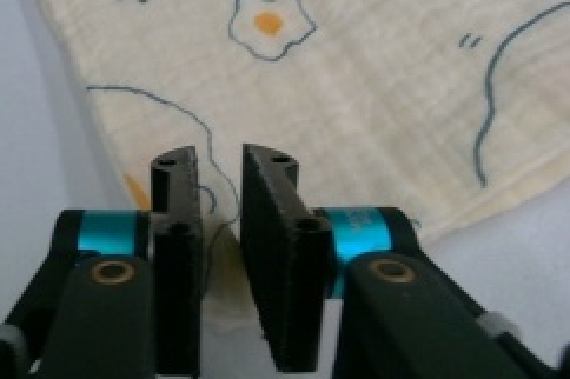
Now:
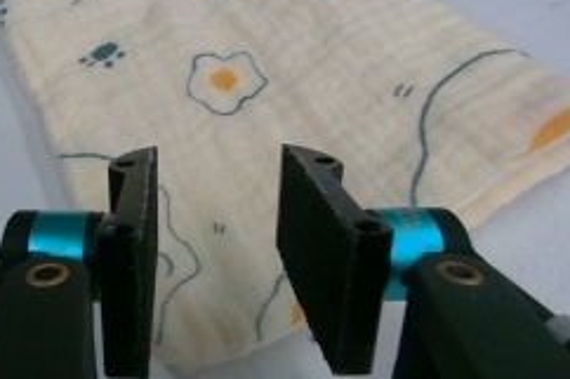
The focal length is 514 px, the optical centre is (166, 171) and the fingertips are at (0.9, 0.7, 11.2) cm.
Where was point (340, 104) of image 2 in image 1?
[397, 53]
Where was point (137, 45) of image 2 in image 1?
out of view
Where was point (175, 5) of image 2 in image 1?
out of view
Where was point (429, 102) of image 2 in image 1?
[499, 54]
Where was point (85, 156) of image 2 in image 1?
[116, 89]
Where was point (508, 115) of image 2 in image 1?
out of view
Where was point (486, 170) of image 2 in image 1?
[562, 131]
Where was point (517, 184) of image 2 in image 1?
out of view
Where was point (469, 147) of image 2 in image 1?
[544, 105]
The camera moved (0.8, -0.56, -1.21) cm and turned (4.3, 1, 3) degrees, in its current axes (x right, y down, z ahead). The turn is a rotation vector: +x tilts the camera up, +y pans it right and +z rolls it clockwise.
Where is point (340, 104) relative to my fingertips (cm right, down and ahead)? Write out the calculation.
Same point in image 1: (397, 53)
Lens distortion: small
Without the rotation = (397, 53) rotated by (-4.3, -1, -3) degrees = (378, 82)
Disparity in x = 378 − 340 = 38 px
Pixels from centre = 378 − 166 = 212 px
Depth = (focal length × move right − pixels from centre × move ahead) / disparity = (514 × 0.8 − 212 × (-1.21)) / 38 = (411.2 − (-256.52)) / 38 = 667.72 / 38 = 17.6 cm
Right of the camera = (x − centre x) × depth / focal length = (340 − 166) × 17.6 / 514 = 6.0 cm
Down from the camera = (y − centre y) × depth / focal length = (104 − 171) × 17.6 / 514 = -2.3 cm
Offset = (right, down, depth) − fingertips = (6.0, -2.3, 17.6) − (0.9, 0.7, 11.2) = (5.1, -3.0, 6.4) cm
Is that point where the fingertips would close? no
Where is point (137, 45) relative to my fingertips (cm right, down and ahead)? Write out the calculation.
Same point in image 1: out of view, so can't triangulate
Estimated depth ≈ 20.4 cm
Right of the camera = (x − centre x) × depth / focal length = (137 − 166) × 20.4 / 514 = -1.2 cm
Down from the camera = (y − centre y) × depth / focal length = (45 − 171) × 20.4 / 514 = -5.0 cm
Offset = (right, down, depth) − fingertips = (-1.2, -5.0, 20.4) − (0.9, 0.7, 11.2) = (-2.1, -5.7, 9.2) cm
Is that point where the fingertips would close? no
